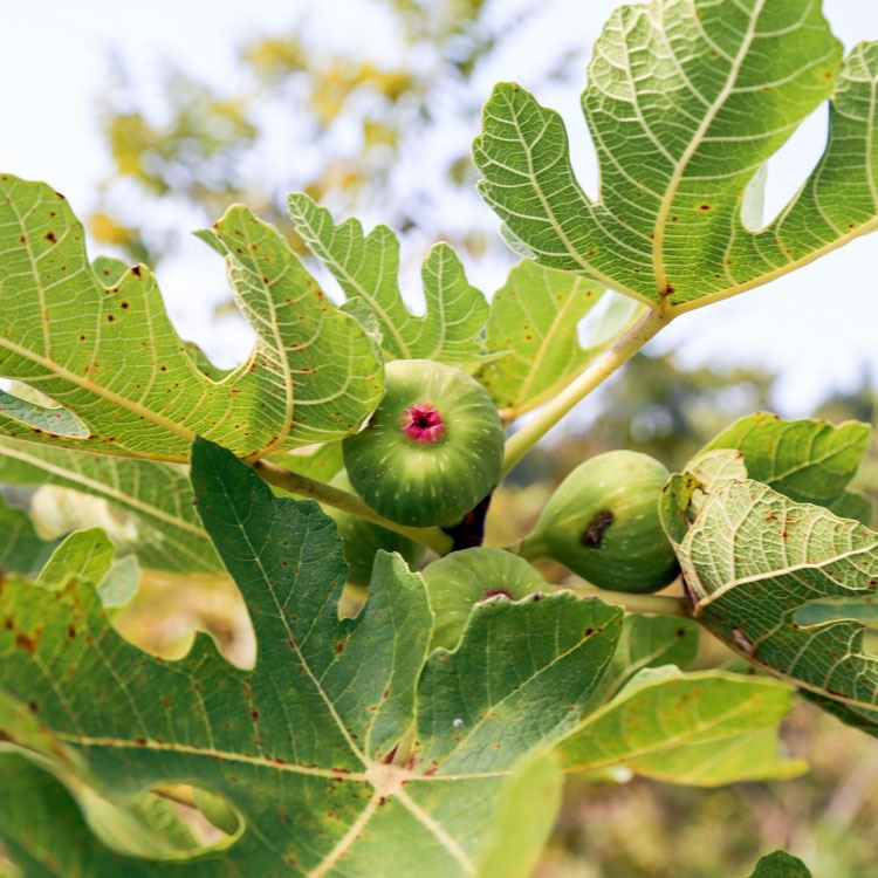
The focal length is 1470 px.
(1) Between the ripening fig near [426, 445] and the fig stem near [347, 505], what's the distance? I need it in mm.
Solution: 32 mm
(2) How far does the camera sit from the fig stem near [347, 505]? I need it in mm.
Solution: 399 mm
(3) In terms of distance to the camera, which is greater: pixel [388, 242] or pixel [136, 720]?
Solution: pixel [388, 242]
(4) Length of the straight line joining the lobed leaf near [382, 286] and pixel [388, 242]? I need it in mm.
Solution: 12 mm
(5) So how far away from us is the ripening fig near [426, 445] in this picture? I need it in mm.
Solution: 382 mm
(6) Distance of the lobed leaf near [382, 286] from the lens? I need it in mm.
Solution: 403 mm
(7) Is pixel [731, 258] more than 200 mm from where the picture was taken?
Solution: yes
